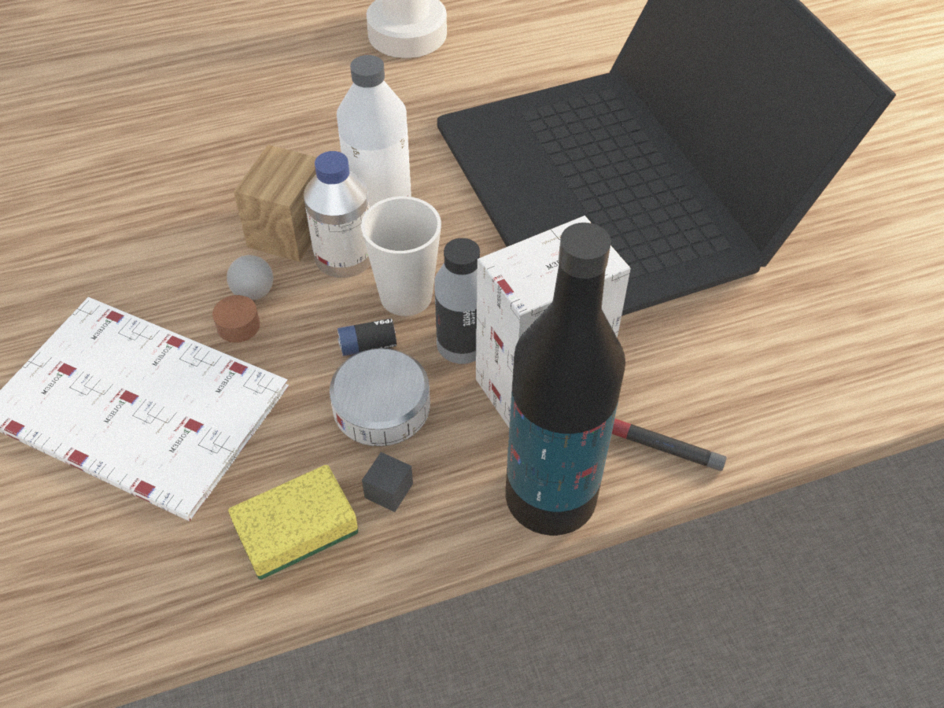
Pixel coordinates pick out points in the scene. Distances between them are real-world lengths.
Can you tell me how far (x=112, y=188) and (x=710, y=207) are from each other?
61.8cm

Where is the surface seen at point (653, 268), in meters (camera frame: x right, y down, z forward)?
(0.175, -0.082, 0.972)

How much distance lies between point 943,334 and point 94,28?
101.3 cm

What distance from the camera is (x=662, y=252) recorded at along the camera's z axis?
98.5cm

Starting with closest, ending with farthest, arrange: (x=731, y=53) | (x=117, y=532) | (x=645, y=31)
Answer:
(x=117, y=532) < (x=731, y=53) < (x=645, y=31)

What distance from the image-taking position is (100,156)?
108.4 centimetres

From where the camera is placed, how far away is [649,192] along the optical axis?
1.036 metres

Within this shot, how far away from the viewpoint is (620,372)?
2.215ft

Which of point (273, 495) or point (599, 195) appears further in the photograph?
point (599, 195)

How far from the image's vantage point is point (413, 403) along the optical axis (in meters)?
0.848

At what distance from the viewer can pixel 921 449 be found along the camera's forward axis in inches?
69.27

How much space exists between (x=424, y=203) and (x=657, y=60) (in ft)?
1.166

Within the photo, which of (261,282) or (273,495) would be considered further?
(261,282)

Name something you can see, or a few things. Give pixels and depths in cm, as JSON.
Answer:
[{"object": "bottle", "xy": [457, 301], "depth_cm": 84.9}, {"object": "marker", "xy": [669, 444], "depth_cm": 85.1}]

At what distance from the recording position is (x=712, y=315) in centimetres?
95.3

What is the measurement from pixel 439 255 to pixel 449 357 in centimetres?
13.2

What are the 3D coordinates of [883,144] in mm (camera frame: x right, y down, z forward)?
(450, -229, 1103)

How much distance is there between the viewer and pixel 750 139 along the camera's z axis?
0.983 m
